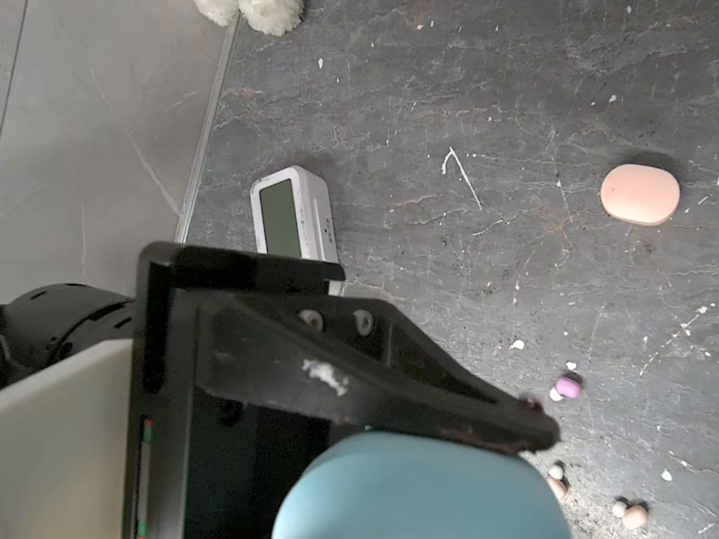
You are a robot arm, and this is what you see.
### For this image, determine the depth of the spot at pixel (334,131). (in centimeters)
57.0 centimeters

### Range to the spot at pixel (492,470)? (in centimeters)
8.7 centimeters

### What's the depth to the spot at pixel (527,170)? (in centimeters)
43.2 centimeters

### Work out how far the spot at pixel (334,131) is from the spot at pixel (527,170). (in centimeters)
23.5 centimeters

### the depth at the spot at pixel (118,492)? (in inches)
5.0 inches

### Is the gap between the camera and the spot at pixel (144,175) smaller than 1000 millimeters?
yes

